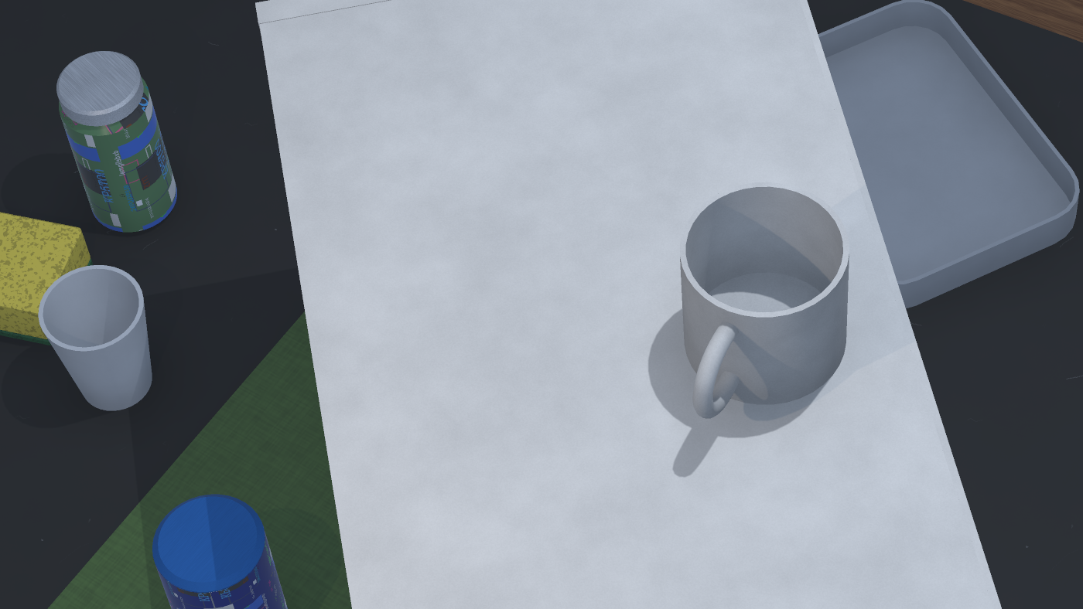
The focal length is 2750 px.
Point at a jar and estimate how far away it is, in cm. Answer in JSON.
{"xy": [116, 141], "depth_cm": 180.4}
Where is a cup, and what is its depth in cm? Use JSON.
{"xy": [94, 322], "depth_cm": 180.2}
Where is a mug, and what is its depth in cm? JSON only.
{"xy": [763, 273], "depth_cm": 144.3}
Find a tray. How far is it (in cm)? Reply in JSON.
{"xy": [944, 150], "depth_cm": 187.7}
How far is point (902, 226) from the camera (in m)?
1.84
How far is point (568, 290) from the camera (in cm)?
145.1
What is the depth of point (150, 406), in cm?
180.3
